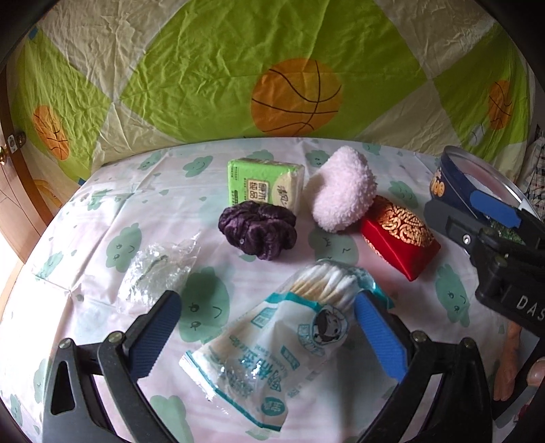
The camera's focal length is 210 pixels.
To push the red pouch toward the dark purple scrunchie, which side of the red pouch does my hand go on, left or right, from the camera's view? Right.
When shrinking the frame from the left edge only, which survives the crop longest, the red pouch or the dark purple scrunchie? The red pouch.
